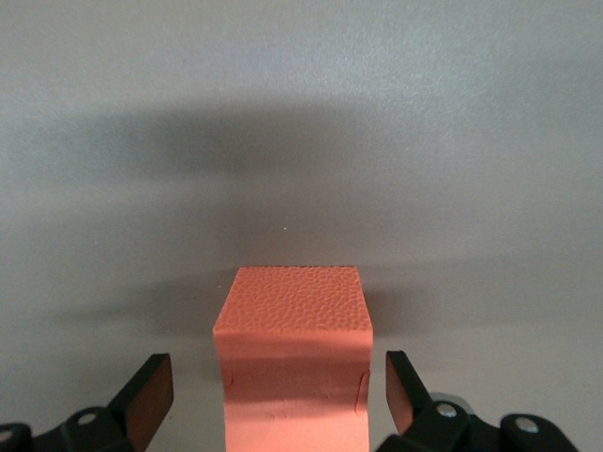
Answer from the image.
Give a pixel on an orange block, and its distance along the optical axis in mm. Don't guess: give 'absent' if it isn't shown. (292, 367), 132 mm
